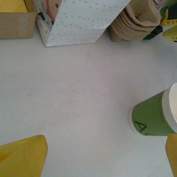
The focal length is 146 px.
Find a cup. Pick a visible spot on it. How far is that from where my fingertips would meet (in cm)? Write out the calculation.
Where the fingertips would meet: pixel (106, 142), depth ~ 9.4 cm
Cup: pixel (162, 114), depth ~ 21.6 cm
Forward = object depth - fingertip depth = 21.6 - 9.4 = 12.2 cm
Right of the fingertips ~ 8.6 cm
Down from the fingertips ~ 0.4 cm
Distance = sqrt(forward**2 + right**2 + down**2) = sqrt(12.2**2 + 8.6**2 + 0.4**2) = 14.9 cm
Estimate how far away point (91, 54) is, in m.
0.306
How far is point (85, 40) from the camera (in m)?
0.293
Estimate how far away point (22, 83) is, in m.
0.217
